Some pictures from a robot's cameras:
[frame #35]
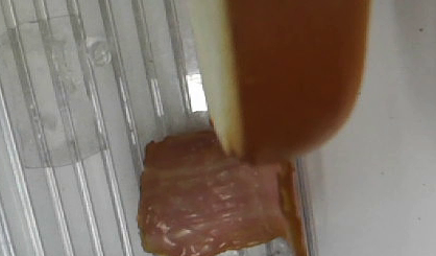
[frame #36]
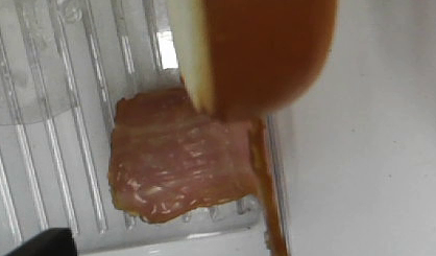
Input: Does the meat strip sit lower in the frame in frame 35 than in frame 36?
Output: Yes.
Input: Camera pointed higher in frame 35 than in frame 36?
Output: Yes.
